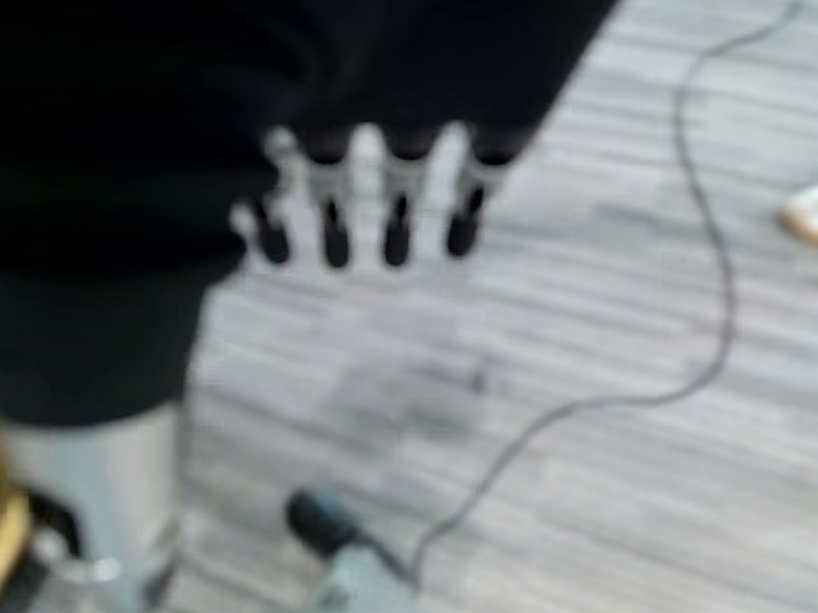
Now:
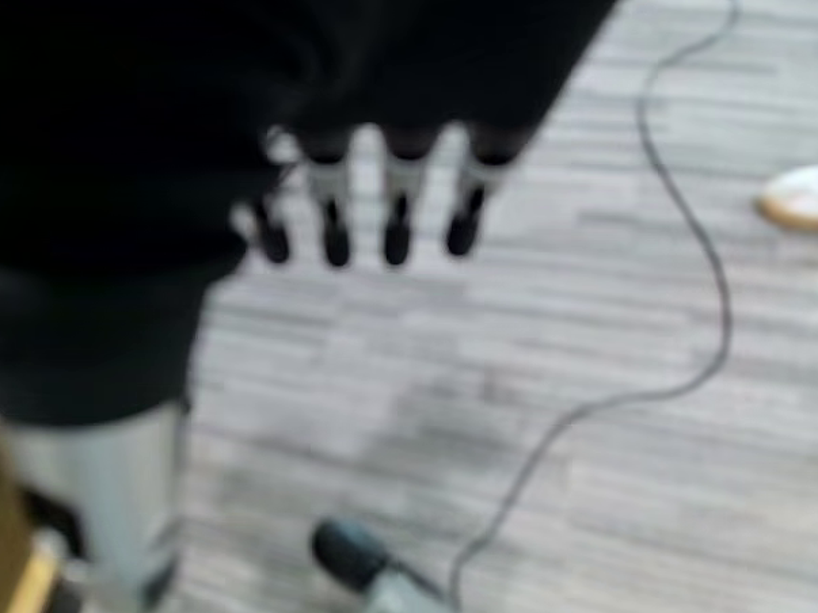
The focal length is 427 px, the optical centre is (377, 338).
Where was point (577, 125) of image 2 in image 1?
[611, 111]
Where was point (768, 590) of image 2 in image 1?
[722, 603]
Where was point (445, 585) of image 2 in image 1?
[408, 562]
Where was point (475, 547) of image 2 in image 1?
[442, 528]
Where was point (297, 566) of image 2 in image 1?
[271, 530]
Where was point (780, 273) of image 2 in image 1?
[793, 290]
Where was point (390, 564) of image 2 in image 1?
[357, 537]
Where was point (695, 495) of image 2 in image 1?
[665, 503]
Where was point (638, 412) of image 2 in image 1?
[622, 417]
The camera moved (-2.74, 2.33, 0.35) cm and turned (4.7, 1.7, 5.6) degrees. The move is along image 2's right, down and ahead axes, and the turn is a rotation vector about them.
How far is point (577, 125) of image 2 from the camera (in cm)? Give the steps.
Same point in image 1: (611, 111)
Lens distortion: small
Without the rotation = (611, 111) rotated by (-4.7, -1.7, -5.6) degrees = (566, 137)
Parallax in y = 137 − 125 = 12 px
Pixels from centre = 137 − 338 = -201 px
Depth = (focal length × move down − pixels from centre × move ahead) / parallax = (427 × 2.33 − (-201) × 0.35) / 12 = (994.91 − (-70.35)) / 12 = 1065.26 / 12 = 88.8 cm
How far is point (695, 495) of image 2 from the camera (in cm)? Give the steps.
Same point in image 1: (665, 503)
Lens distortion: small
Without the rotation = (665, 503) rotated by (-4.7, -1.7, -5.6) degrees = (672, 512)
Parallax in x = 672 − 695 = -23 px
Pixels from centre = 672 − 377 = 295 px
Depth = (focal length × move right − pixels from centre × move ahead) / parallax = (427 × (-2.74) − 295 × 0.35) / (-23) = (-1169.98 − 103.25) / (-23) = -1273.23 / (-23) = 55.4 cm
